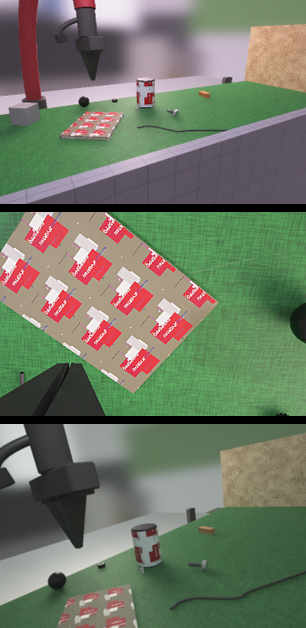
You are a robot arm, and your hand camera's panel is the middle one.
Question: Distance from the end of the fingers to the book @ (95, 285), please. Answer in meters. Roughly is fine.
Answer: approximately 0.13 meters

